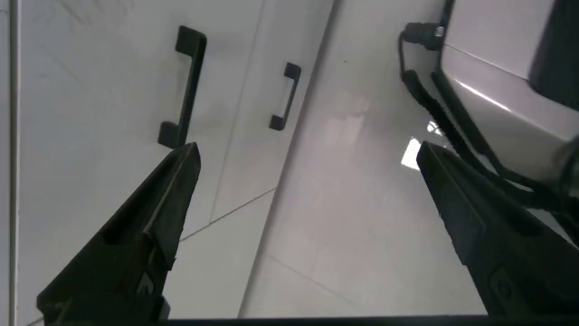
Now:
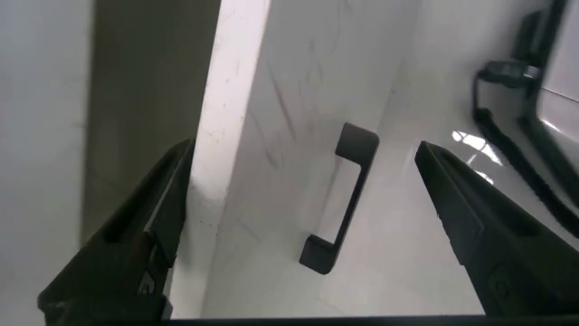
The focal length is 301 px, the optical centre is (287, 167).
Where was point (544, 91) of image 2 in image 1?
[446, 46]
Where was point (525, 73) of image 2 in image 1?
[436, 33]
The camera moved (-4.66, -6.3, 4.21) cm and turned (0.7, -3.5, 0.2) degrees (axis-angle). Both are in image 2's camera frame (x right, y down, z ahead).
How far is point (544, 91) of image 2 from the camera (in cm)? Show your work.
Same point in image 1: (446, 46)
Lens distortion: small
Corrected for the turn = (446, 46) rotated by (-0.7, 3.5, -0.2) degrees = (469, 45)
Parallax in x = 469 - 544 = -75 px
Pixels from centre = 469 - 287 = 182 px
Depth = (focal length * move right - pixels from centre * move ahead) / parallax = (301 * (-4.66) - 182 * 4.21) / (-75) = (-1402.66 - 766.22) / (-75) = -2168.88 / (-75) = 28.9 cm
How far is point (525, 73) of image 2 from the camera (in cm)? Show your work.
Same point in image 1: (436, 33)
Lens distortion: small
Corrected for the turn = (436, 33) rotated by (-0.7, 3.5, -0.2) degrees = (458, 32)
Parallax in x = 458 - 525 = -67 px
Pixels from centre = 458 - 287 = 171 px
Depth = (focal length * move right - pixels from centre * move ahead) / parallax = (301 * (-4.66) - 171 * 4.21) / (-67) = (-1402.66 - 719.91) / (-67) = -2122.57 / (-67) = 31.7 cm
